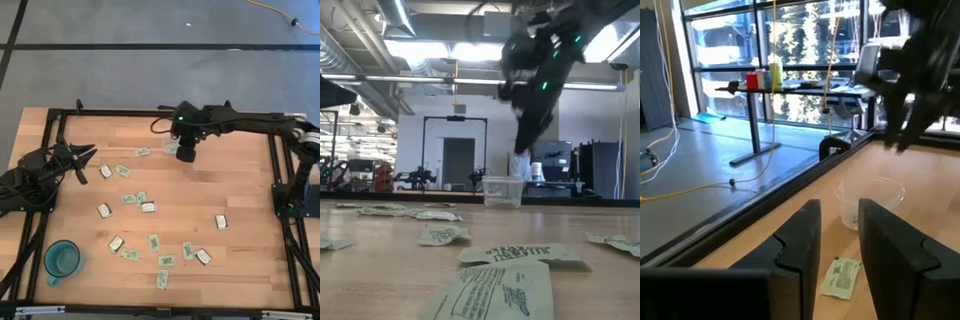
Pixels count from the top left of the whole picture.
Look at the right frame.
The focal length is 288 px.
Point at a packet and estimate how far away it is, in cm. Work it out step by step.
Location: (842, 277)
Endpoints: (827, 272), (855, 282)
Size in the image = √((855 - 827)² + (282 - 272)²) = 30 px
Physical size ≈ 3.3 cm
Distance from the camera = focal length × physical size / size in the image = 288 × 3.3 / 30 = 31.7 cm
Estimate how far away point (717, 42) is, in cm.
420.6
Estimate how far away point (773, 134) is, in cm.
373.3
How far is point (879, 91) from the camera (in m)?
0.41
